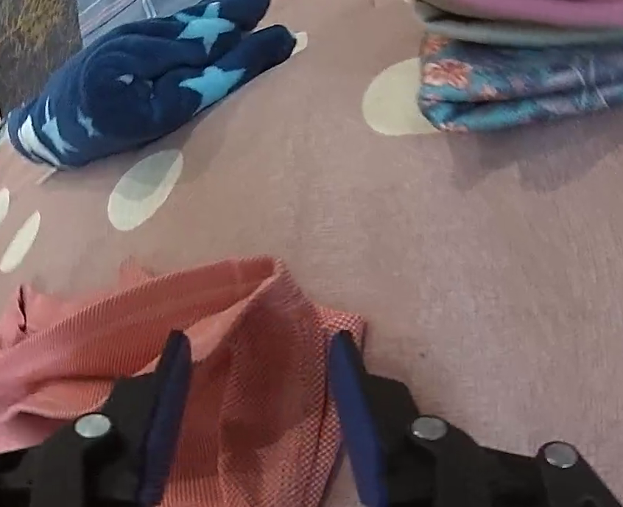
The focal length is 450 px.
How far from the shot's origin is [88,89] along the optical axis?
0.280 m

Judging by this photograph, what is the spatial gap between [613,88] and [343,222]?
12.2 centimetres

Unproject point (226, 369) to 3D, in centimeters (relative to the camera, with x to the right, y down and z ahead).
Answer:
(-2.7, 3.8, 14.2)

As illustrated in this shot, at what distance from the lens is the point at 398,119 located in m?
0.204

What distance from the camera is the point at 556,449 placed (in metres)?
0.073

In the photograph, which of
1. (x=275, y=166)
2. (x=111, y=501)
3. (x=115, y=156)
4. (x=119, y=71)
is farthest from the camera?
(x=115, y=156)

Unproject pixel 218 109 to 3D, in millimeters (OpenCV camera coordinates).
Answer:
(-68, -107, 320)

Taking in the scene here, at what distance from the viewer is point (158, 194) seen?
0.290 metres

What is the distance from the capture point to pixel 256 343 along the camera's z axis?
5.73 inches

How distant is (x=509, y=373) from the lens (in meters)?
0.119

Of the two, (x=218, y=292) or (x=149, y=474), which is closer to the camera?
(x=149, y=474)

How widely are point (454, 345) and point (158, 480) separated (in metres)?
0.096

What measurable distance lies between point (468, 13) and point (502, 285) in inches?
3.78

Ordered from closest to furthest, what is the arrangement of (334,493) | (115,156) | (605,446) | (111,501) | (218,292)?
(111,501) < (605,446) < (334,493) < (218,292) < (115,156)

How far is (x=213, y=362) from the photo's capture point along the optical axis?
141 mm

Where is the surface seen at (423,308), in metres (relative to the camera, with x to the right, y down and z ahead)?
(0.038, 0.018, 0.148)

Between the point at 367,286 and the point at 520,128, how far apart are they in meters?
0.087

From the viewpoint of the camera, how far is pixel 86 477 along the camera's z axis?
0.063m

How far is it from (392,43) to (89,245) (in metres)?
0.250

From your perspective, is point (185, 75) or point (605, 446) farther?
point (185, 75)

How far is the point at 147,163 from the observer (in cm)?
32.5

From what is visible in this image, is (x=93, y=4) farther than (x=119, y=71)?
Yes

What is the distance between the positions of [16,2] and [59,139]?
1030mm
